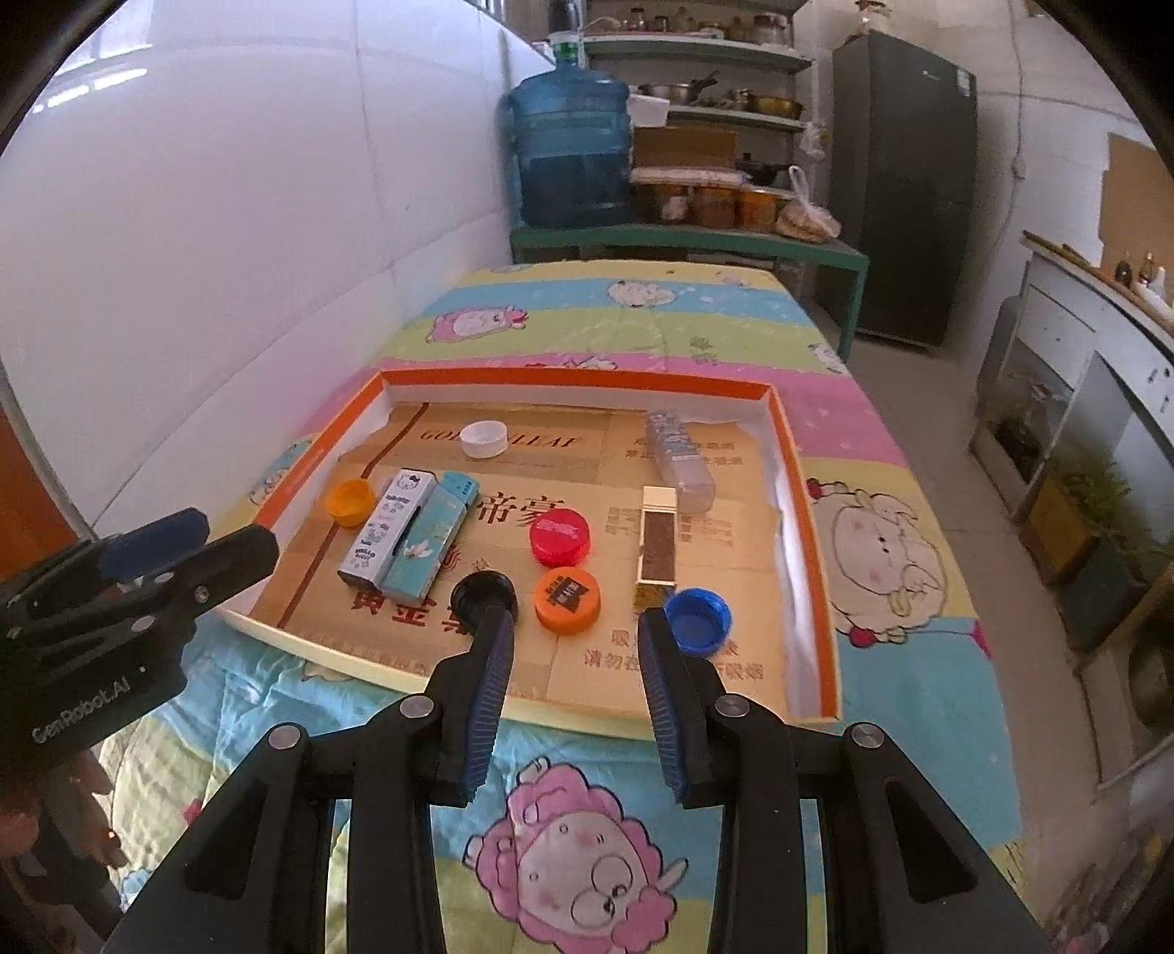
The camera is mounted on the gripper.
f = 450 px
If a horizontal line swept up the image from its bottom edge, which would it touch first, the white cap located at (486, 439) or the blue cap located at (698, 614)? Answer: The blue cap
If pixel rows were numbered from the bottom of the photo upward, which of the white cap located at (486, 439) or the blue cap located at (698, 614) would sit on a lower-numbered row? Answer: The blue cap
